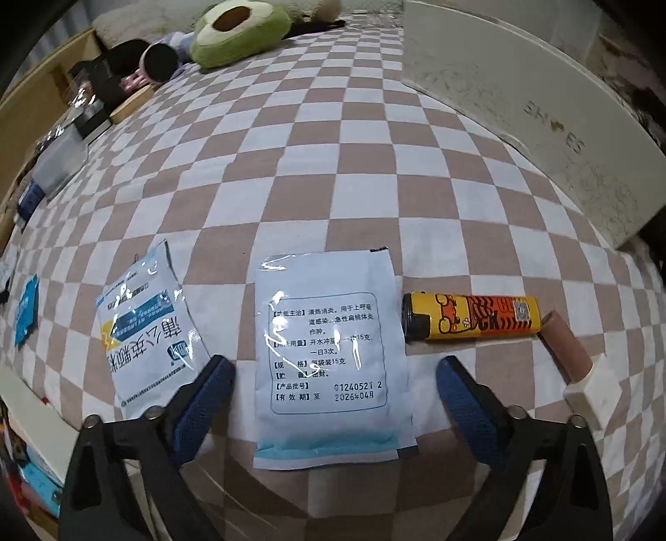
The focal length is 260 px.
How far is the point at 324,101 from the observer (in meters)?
0.200

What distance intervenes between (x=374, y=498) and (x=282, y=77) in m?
0.386

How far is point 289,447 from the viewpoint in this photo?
0.294 ft

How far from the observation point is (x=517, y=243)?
0.133 metres

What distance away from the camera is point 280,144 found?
6.73 inches

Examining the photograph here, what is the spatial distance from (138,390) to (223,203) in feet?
0.402

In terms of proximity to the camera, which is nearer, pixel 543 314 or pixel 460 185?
pixel 543 314

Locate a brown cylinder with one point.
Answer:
(566,350)

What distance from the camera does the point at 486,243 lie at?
0.133 meters

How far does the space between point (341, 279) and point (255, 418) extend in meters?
0.076

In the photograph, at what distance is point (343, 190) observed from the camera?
14.9 centimetres

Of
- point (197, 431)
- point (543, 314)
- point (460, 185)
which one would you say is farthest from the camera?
point (460, 185)

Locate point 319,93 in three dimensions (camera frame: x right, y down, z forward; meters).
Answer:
(-0.017, -0.197, 0.208)

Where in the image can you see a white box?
(542, 125)

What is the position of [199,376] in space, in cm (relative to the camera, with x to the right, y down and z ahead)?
(-5.3, 3.5, 8.6)

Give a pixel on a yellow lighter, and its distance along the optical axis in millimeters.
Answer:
(469, 318), 106 millimeters

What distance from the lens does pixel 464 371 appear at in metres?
0.090

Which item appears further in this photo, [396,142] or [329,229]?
[396,142]

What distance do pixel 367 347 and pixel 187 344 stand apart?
0.086 meters

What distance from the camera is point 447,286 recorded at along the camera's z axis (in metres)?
0.122
